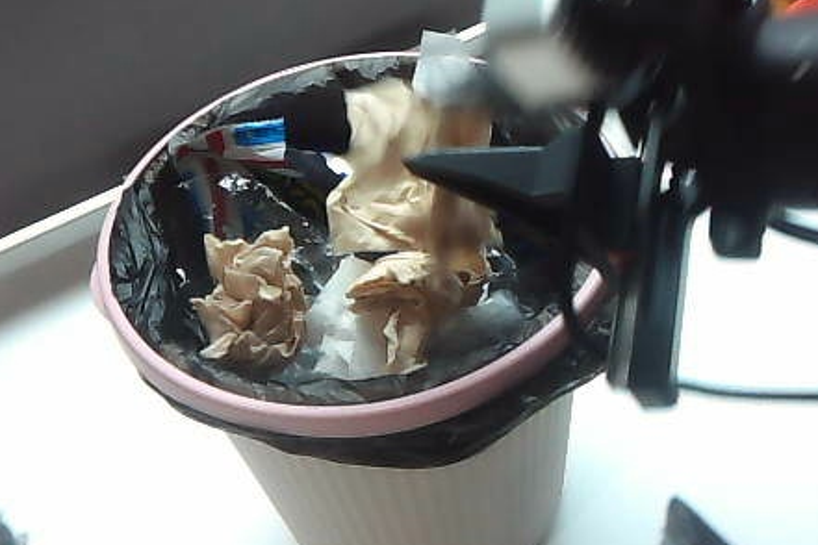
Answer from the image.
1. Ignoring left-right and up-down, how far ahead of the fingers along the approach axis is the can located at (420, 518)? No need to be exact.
around 23 cm
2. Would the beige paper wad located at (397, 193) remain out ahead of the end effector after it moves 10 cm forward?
yes
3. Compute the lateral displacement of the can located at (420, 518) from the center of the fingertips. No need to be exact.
right by 1 cm
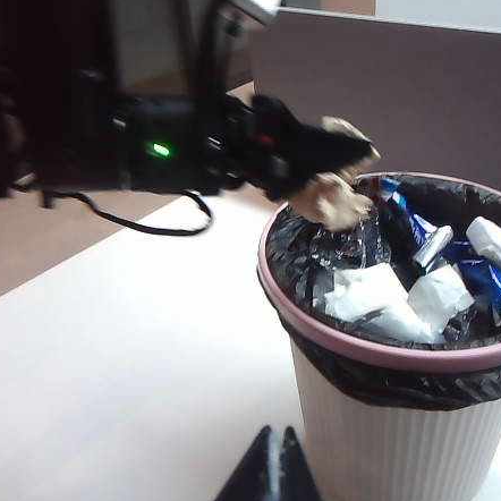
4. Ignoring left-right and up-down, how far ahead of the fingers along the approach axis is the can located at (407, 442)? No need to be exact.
around 19 cm
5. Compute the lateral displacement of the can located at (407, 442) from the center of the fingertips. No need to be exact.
right by 7 cm
